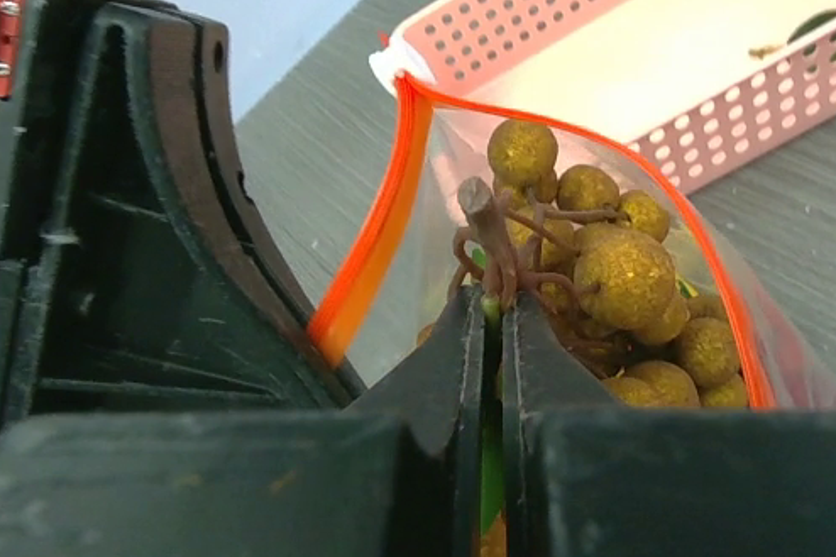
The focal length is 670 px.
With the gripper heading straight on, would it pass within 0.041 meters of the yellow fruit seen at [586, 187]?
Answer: yes
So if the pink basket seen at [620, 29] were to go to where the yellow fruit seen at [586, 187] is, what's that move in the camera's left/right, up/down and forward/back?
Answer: left 0.067 meters, down 0.140 meters, back 0.332 meters
